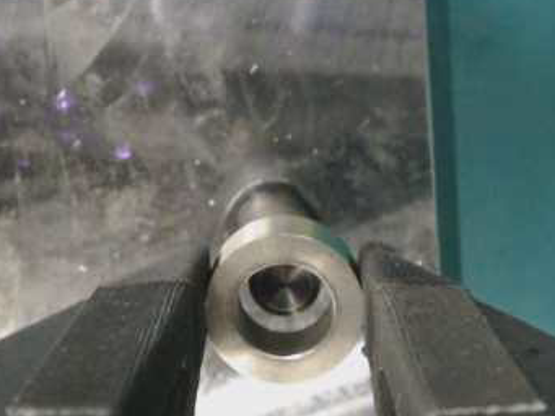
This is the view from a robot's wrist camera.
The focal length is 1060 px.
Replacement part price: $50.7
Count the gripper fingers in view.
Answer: There are two gripper fingers.
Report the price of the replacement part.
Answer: The replacement part costs $50.7.
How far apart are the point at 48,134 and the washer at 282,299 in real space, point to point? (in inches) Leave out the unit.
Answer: 3.0
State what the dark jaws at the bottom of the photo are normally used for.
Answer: They are normally used for grasping and holding objects.
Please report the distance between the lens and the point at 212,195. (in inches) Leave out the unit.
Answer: 8.6
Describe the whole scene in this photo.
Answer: Two dark gripper fingers hold a shiny metal ring with a round hole through it. Behind the ring, a short metal cylinder stands on a scuffed, reflective metal surface. A teal area runs along the right side.
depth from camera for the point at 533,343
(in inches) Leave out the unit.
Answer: 4.2
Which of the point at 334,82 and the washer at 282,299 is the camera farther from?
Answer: point at 334,82
